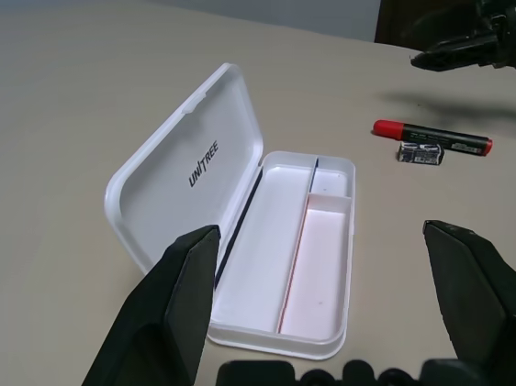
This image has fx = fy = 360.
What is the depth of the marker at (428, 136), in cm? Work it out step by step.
Real size ~ 12.4 cm
Edges: (374, 127), (491, 148)
Size in the image = sqrt((491 - 374)**2 + (148 - 127)**2) = 119 px
Distance = focal length * real size / size in the image = 360 * 12.4 / 119 = 37.5 cm
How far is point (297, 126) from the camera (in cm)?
41.2
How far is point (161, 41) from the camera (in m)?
0.621
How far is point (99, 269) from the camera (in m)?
0.237
